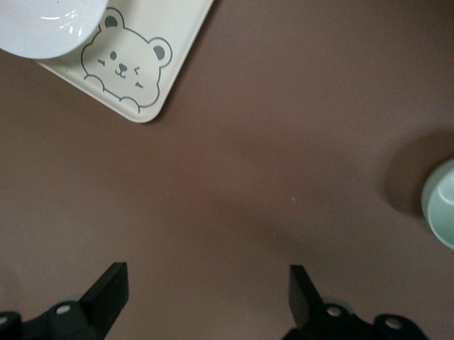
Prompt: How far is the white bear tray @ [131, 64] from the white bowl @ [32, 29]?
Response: 141 mm

